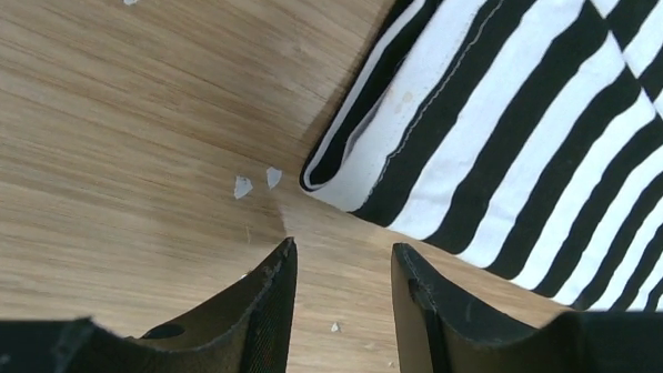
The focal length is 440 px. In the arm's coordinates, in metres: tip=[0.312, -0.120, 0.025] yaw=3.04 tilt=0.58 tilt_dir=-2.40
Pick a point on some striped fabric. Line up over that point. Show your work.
Striped fabric: pixel (519, 128)
Going straight down, the gripper lands at: (331, 231)
Error right in the image ≈ 0.078 m
Error up in the image ≈ 0.031 m
Image right, in the arm's axes = (cos(yaw), sin(yaw)) = (cos(3.04), sin(3.04)) = (-0.995, 0.101)
Image up, in the arm's axes = (-sin(yaw), cos(yaw)) = (-0.101, -0.995)
Move = error right × image right + error up × image up = 0.078 × (-0.995, 0.101) + 0.031 × (-0.101, -0.995) = (-0.081, -0.023) m
Goal = tip + move = (0.312, -0.120) + (-0.081, -0.023) = (0.231, -0.143) m
Length of the move = √((-0.081)² + (-0.023)²) = 0.084 m
Already lined up (within 0.02 m)? 0.084 ≥ 0.02, so no
